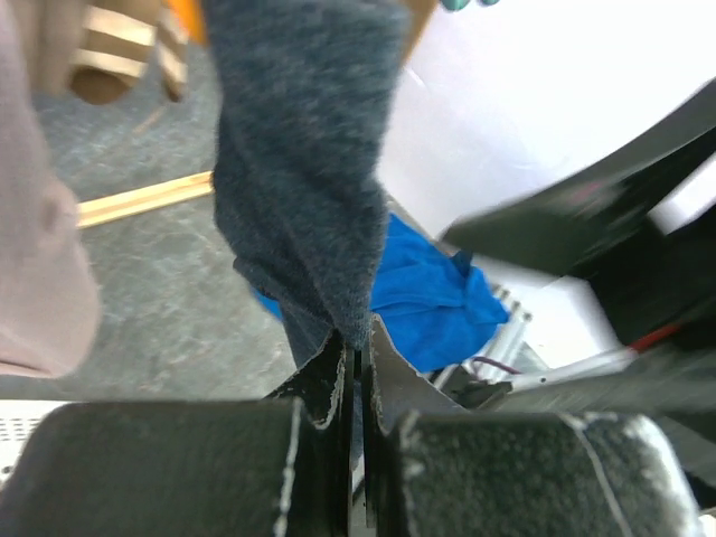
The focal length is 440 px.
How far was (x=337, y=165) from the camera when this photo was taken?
0.12m

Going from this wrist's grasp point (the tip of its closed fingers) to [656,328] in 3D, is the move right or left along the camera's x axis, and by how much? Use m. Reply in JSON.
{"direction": "right", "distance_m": 0.116}

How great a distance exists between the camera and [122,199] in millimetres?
504

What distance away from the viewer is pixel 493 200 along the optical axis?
2.384 feet

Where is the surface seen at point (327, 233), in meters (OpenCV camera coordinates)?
(-0.010, -0.010, 0.123)

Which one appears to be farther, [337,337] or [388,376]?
[337,337]

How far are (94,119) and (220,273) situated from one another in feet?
0.89

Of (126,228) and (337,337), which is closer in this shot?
(337,337)

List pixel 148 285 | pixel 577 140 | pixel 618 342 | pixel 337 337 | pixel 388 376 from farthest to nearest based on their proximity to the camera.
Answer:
1. pixel 577 140
2. pixel 148 285
3. pixel 618 342
4. pixel 337 337
5. pixel 388 376

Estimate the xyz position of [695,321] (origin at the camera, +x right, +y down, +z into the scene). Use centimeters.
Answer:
(12.7, 2.0, 16.7)

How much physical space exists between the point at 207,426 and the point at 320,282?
9.4 centimetres

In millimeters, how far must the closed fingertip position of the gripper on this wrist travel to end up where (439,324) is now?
547

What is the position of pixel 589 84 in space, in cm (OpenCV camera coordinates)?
(29.4, -24.3, 56.7)

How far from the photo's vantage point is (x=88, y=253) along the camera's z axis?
1.635 ft

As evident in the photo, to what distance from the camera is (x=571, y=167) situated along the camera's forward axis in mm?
634

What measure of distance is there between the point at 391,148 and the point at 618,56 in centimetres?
36.3

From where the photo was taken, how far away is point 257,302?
571mm

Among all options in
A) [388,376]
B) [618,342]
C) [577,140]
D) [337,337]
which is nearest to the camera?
[388,376]

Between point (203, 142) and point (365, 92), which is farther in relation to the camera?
point (203, 142)

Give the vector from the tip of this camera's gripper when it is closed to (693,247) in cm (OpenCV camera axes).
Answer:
(12.8, -2.7, 1.7)

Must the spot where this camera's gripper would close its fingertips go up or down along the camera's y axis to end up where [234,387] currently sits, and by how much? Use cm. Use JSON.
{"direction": "down", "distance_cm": 11.8}

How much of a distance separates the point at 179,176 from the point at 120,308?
0.21 meters

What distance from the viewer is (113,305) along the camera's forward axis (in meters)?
0.49

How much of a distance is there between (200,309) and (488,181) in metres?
0.48

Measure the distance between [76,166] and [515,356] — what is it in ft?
2.32

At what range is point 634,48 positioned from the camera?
0.52 m

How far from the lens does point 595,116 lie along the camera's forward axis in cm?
58.3
